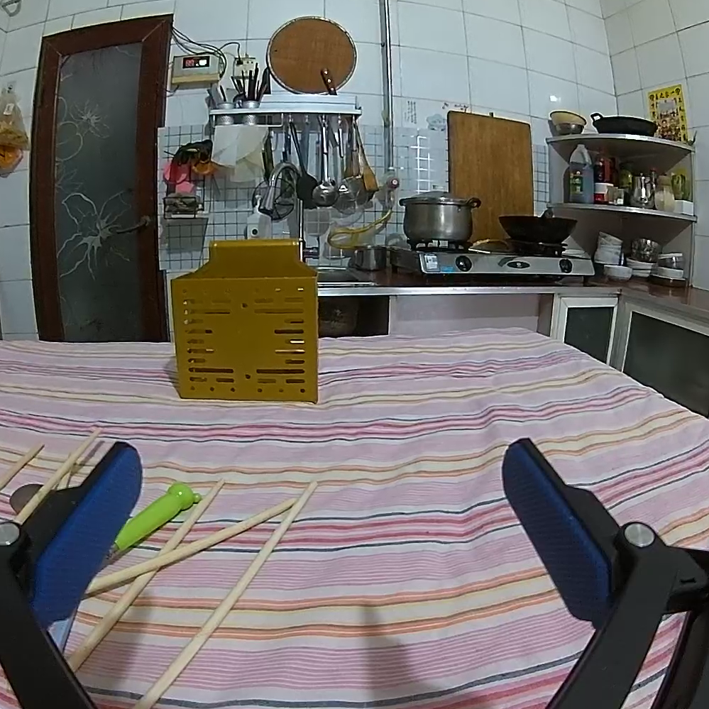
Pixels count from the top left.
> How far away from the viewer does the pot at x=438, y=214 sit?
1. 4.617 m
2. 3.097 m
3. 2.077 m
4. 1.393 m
4. 1.393 m
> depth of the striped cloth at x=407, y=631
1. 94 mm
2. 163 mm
2. 163 mm
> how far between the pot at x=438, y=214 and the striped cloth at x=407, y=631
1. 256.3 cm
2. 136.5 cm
2. 136.5 cm
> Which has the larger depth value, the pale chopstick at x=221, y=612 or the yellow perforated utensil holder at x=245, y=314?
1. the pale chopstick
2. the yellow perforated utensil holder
2. the yellow perforated utensil holder
